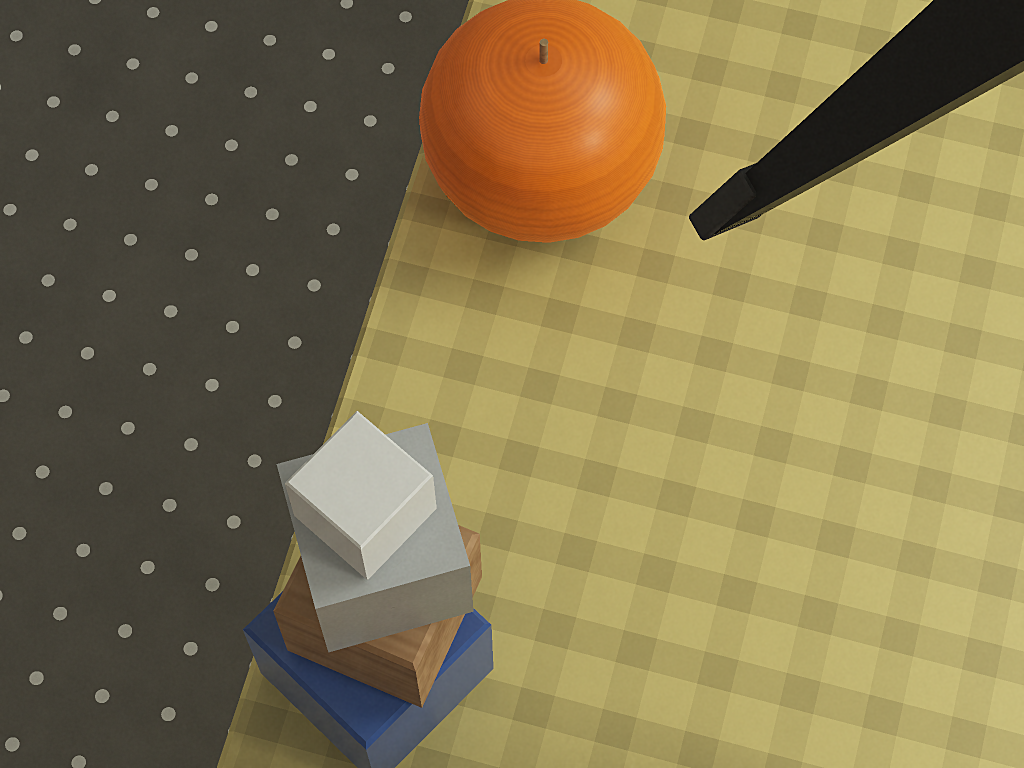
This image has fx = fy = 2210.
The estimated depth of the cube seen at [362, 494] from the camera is 51 centimetres.
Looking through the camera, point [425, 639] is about 56 centimetres away.
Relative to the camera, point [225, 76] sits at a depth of 166 centimetres.
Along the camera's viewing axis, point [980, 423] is 68 centimetres out.
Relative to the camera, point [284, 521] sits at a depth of 153 centimetres.
